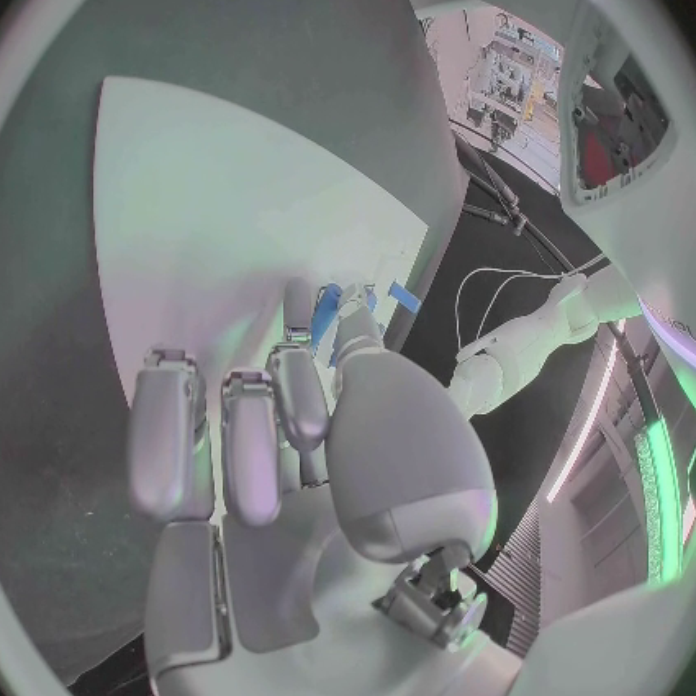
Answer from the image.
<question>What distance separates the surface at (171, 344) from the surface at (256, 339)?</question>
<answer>Approximately 5.4 centimeters</answer>
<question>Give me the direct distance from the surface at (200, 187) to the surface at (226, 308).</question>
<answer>Approximately 5.0 centimeters</answer>
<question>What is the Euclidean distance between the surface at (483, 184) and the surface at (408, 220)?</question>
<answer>Approximately 59.9 centimeters</answer>
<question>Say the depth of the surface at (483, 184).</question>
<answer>Approximately 58.9 centimeters</answer>
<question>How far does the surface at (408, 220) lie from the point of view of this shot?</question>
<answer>Approximately 25.1 centimeters</answer>
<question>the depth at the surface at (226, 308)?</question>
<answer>Approximately 10.0 centimeters</answer>
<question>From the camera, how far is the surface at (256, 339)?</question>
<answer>Approximately 12.8 centimeters</answer>
